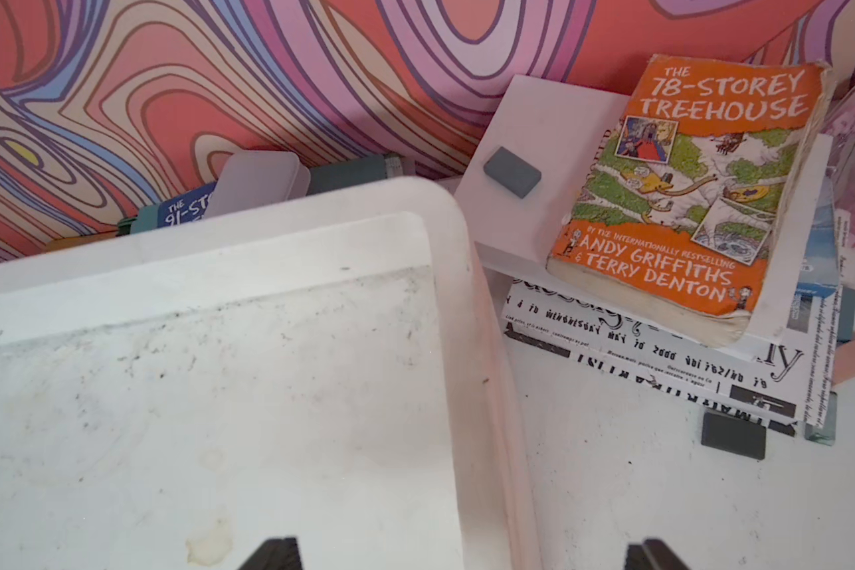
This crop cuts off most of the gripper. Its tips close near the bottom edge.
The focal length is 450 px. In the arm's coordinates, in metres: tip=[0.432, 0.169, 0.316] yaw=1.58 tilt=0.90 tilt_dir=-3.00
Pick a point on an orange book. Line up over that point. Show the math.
Orange book: at (671, 230)
Spot straight below the gripper: (495, 555)
Offset right in the picture ≈ 0.110 m
Offset up in the picture ≈ 0.181 m
Picture right, in the arm's axes = (cos(yaw), sin(yaw)) = (cos(1.58), sin(1.58)) = (-0.009, 1.000)
Picture up, in the arm's axes = (-sin(yaw), cos(yaw)) = (-1.000, -0.009)
Move = offset right × picture right + offset up × picture up = 0.110 × (-0.009, 1.000) + 0.181 × (-1.000, -0.009) = (-0.182, 0.108) m
New position = tip + move = (0.432, 0.169) + (-0.182, 0.108) = (0.250, 0.277) m
Length of the move = √((-0.182)² + 0.108²) = 0.212 m
Lined up before moving (within 0.02 m)? 0.212 ≥ 0.02, so no
